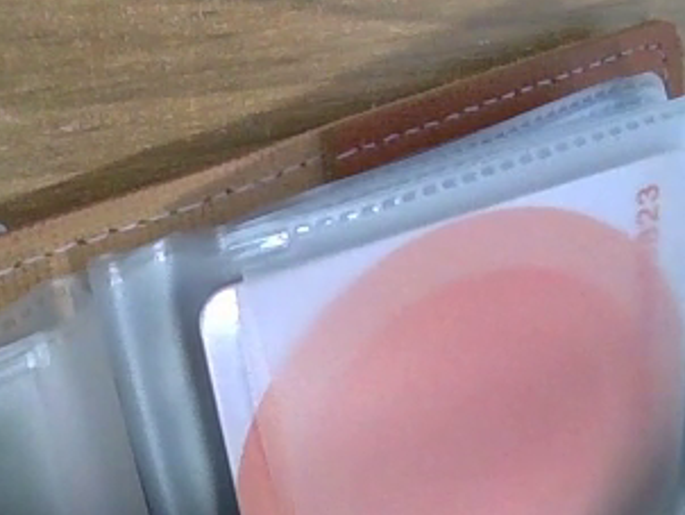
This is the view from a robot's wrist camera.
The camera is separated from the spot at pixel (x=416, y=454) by 3.5 in.
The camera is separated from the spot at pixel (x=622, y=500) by 4.1 in.
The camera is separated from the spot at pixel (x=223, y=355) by 3.0 in.
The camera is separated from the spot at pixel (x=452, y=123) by 3.8 in.
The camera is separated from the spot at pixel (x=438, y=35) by 4.0 in.
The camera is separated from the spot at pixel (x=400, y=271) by 3.3 in.
